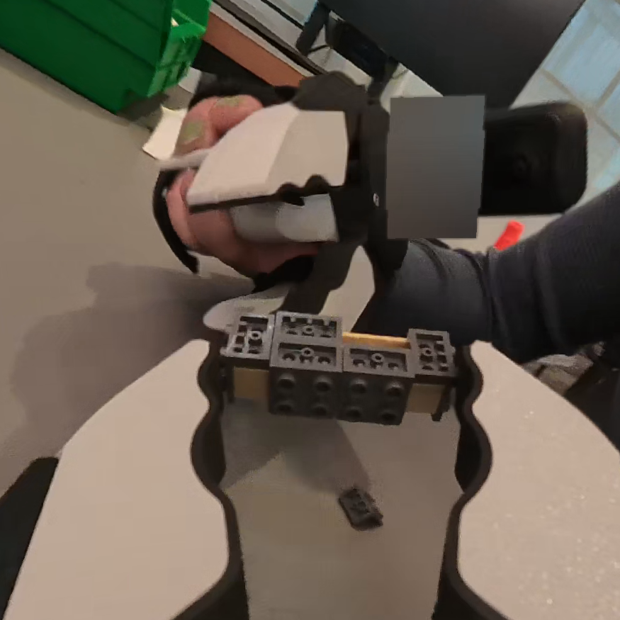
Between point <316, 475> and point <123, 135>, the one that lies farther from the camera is point <123, 135>.
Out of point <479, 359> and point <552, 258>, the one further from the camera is point <552, 258>.
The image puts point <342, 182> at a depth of two hundred twenty-seven millimetres.
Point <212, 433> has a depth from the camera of one hundred two millimetres.
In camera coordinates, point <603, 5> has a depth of four thousand one hundred thirty-eight millimetres.
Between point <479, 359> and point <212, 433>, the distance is fifty-five millimetres.
